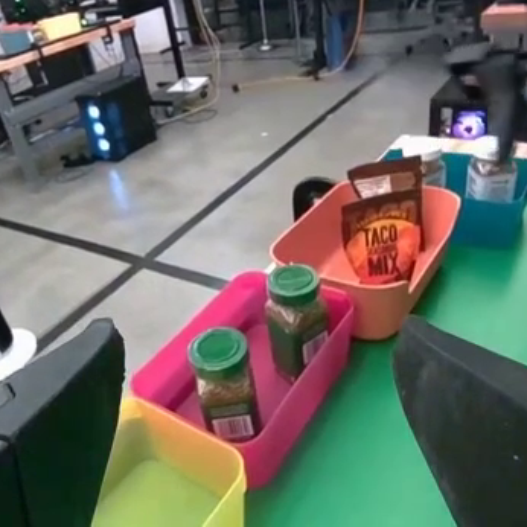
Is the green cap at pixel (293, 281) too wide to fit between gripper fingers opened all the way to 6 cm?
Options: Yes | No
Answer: No
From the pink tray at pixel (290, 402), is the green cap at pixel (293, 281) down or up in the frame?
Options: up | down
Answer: up
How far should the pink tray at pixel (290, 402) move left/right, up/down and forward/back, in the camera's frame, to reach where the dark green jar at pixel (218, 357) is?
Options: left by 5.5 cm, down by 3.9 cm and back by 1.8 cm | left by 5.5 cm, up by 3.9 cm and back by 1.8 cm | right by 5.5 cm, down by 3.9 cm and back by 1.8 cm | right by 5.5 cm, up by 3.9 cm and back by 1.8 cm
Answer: left by 5.5 cm, up by 3.9 cm and back by 1.8 cm
